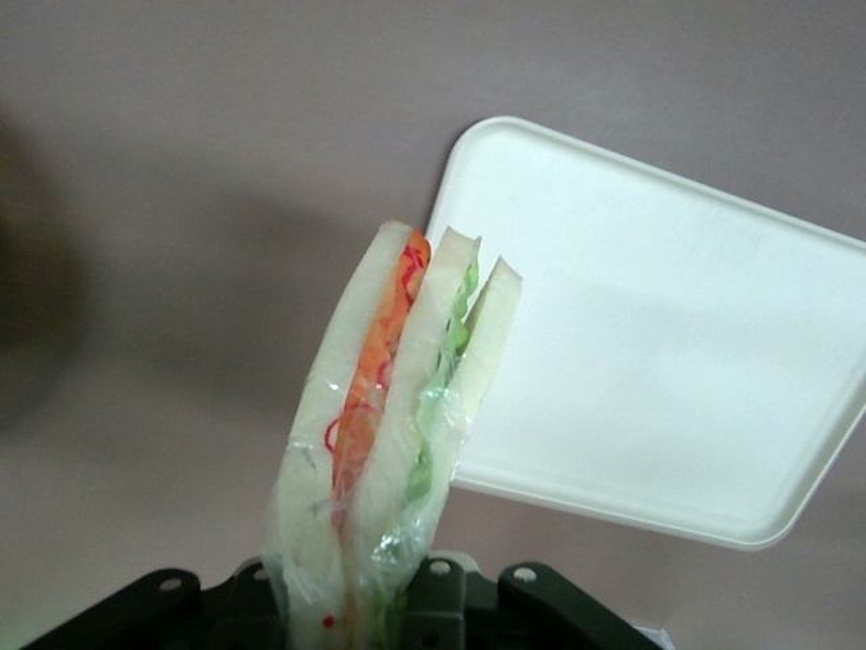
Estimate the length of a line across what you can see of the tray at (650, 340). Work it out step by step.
Real size ≈ 27.9 cm
Edges: (601, 517), (679, 177)
Size in pixels = √((679 − 601)² + (517 − 177)²) = 349 px
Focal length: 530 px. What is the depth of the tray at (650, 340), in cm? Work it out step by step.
Distance = focal length × real size / size in pixels = 530 × 27.9 / 349 = 42.4 cm
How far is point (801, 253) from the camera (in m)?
0.381
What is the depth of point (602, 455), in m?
0.427
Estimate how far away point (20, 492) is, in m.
0.405
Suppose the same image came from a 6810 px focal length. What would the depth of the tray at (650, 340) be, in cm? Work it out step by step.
Distance = focal length × real size / size in pixels = 6810 × 27.9 / 349 = 544.4 cm
